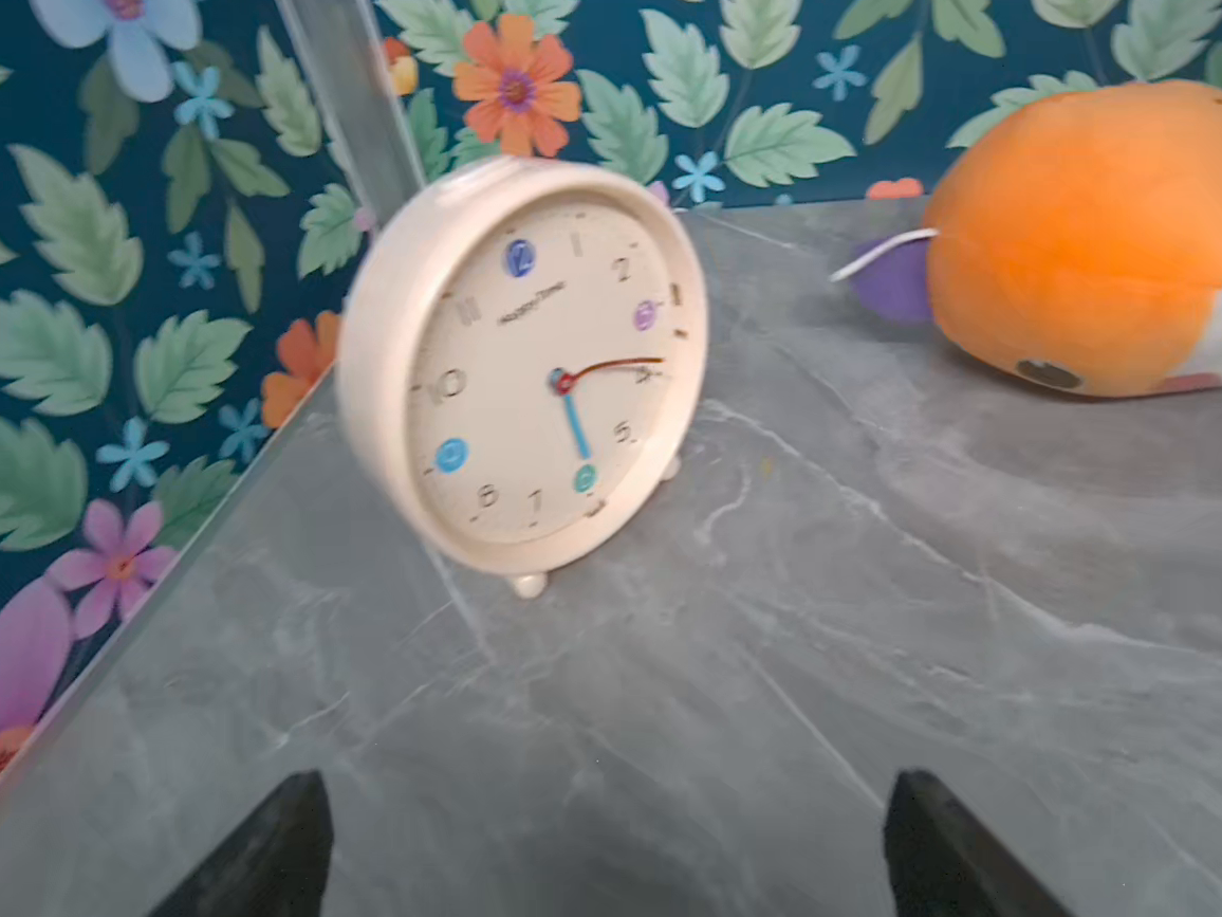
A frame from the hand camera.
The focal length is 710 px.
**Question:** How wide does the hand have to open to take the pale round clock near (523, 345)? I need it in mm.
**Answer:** 118 mm

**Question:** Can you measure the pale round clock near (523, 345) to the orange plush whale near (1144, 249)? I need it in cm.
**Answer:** 18.7 cm

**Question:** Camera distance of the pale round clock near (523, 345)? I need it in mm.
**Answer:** 216 mm

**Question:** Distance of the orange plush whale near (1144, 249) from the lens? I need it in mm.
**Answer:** 209 mm

